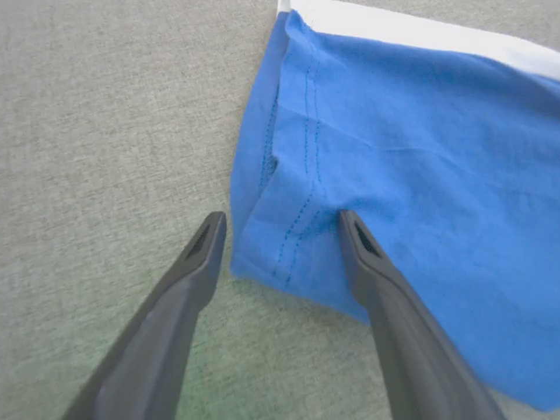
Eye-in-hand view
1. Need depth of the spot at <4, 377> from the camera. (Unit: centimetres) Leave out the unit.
10
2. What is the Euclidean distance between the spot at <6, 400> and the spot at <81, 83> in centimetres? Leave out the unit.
14
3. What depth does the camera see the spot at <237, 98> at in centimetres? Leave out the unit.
14
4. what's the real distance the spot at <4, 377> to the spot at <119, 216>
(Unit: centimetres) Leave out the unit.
7
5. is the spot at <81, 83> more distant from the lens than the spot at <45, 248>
Yep.
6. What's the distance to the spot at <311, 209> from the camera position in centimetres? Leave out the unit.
11
